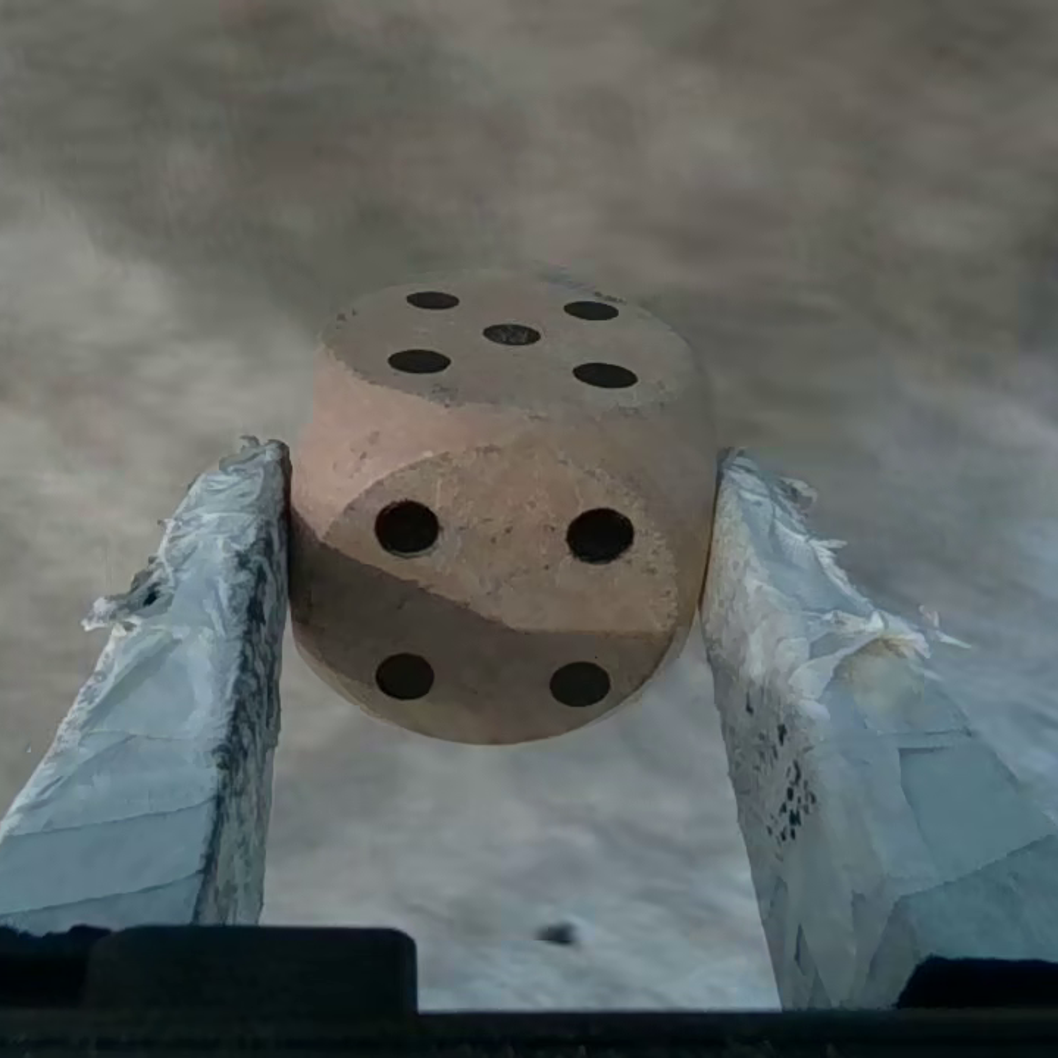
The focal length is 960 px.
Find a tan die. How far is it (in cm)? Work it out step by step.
Location: (503, 500)
Edge pixels: (292, 496), (708, 524)
Size in pixels = sqrt((708 - 292)^2 + (524 - 496)^2) = 417 px
Physical size: about 5.7 cm
Distance from the camera = focal length * physical size / size in pixels = 960 * 5.7 / 417 = 13.1 cm
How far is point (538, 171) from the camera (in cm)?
20.3
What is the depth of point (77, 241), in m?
0.24
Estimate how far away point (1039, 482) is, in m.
0.21
